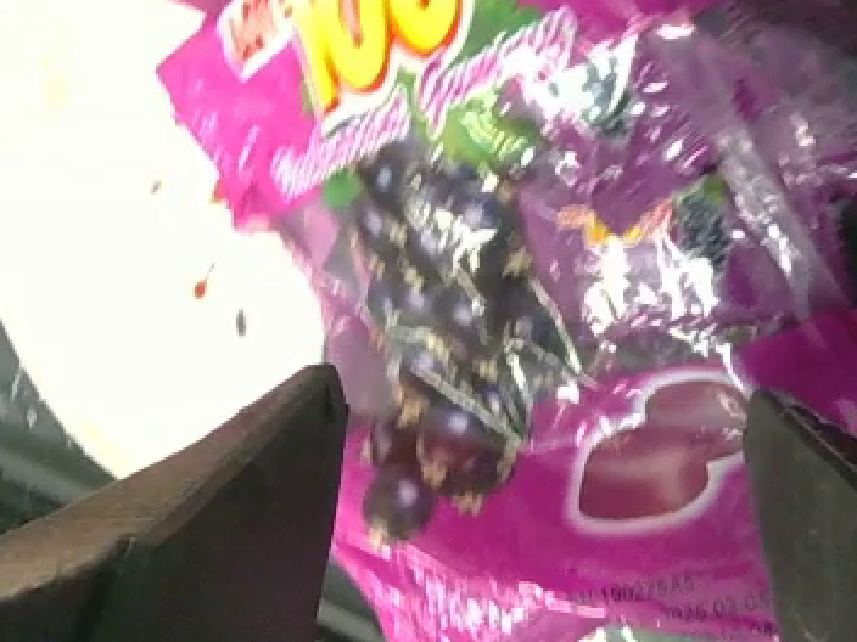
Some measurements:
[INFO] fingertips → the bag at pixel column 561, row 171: 36 mm
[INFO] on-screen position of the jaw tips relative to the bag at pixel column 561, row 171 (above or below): below
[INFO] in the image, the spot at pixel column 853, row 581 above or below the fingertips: below
